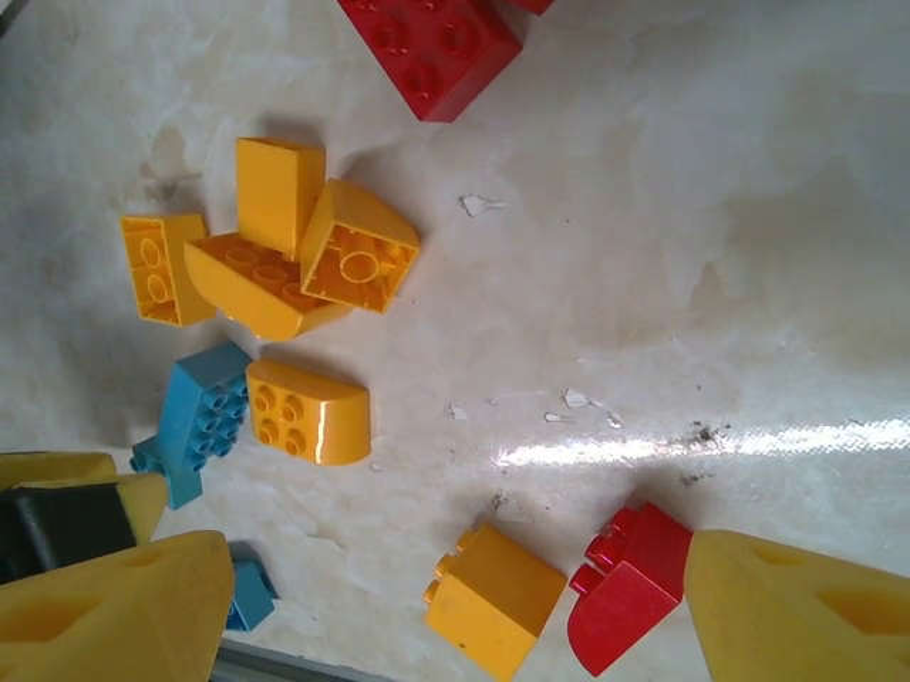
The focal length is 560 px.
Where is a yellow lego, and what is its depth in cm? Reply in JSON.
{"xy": [496, 598], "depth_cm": 19.5}
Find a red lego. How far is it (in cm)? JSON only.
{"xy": [626, 588], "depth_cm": 16.3}
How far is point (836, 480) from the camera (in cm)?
15.5
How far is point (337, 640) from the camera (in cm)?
30.4
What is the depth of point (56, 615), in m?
0.071
